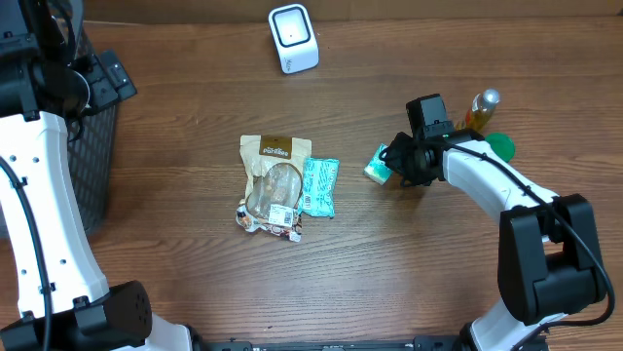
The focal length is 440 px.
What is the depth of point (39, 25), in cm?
46.1
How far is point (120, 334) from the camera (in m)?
0.42
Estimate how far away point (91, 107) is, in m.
0.57
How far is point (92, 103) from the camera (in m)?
0.57
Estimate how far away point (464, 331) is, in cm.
71.1
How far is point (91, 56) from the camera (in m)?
0.56
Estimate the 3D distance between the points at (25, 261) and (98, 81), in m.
0.27
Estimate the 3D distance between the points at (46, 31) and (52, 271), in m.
0.25
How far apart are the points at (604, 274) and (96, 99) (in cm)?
62.7
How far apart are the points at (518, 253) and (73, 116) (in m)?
0.55
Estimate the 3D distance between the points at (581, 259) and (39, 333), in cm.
54.5
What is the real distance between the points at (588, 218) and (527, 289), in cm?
9.8
